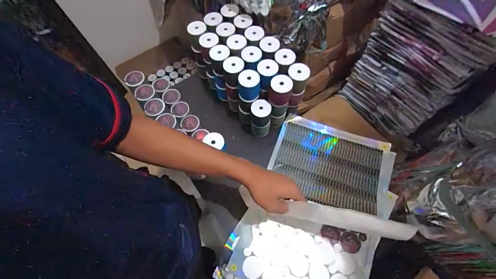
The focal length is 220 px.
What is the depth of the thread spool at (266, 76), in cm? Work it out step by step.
Endpoints: (266, 58), (266, 90)
Real span ≈ 8.6 cm
Span in pixels = 90 - 58 = 32 px
Distance = focal length · real span / span in pixels = 220 · 8.6 / 32 = 59.1 cm
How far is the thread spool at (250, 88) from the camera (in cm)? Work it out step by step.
Endpoints: (249, 69), (249, 102)
Real span ≈ 9.1 cm
Span in pixels = 102 - 69 = 33 px
Distance = focal length · real span / span in pixels = 220 · 9.1 / 33 = 60.7 cm
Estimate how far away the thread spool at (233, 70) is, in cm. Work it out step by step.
Endpoints: (233, 56), (233, 87)
Real span ≈ 8.8 cm
Span in pixels = 87 - 56 = 31 px
Distance = focal length · real span / span in pixels = 220 · 8.8 / 31 = 62.5 cm
